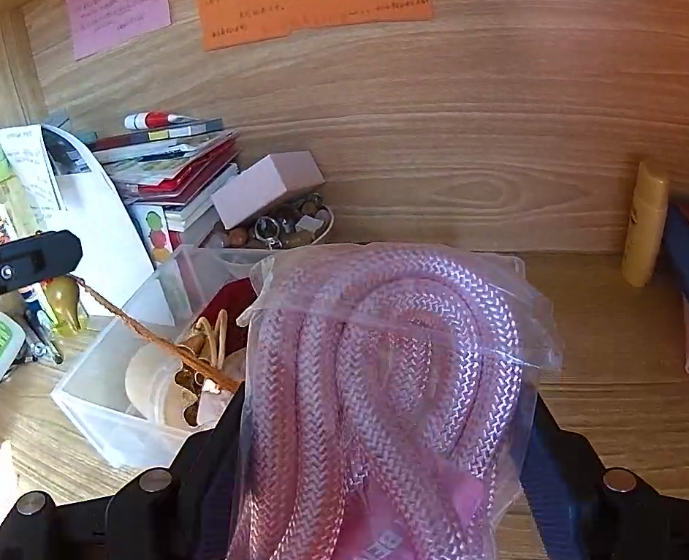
Input: If I'm looking through this camera, how far away is the spot at column 13, row 408?
A: 563 mm
B: 330 mm
C: 193 mm
D: 961 mm
Output: B
Input: Please report the distance between the lens and the spot at column 281, row 428.
A: 96 mm
B: 47 mm
Output: A
Input: What's the camera depth reading for the spot at column 282, row 524?
A: 50 mm
B: 86 mm
Output: B
Input: What depth does the camera see the spot at column 339, row 64 at?
A: 726 mm
B: 345 mm
C: 1526 mm
Output: B
Input: What is the distance between the spot at column 124, row 9 and the spot at column 137, row 178, measured point to point?
A: 456 mm
B: 202 mm
C: 685 mm
D: 303 mm
Output: B
Input: The spot at column 50, row 227 is how far from the camera?
A: 388 mm
B: 119 mm
C: 66 mm
D: 215 mm
Output: A
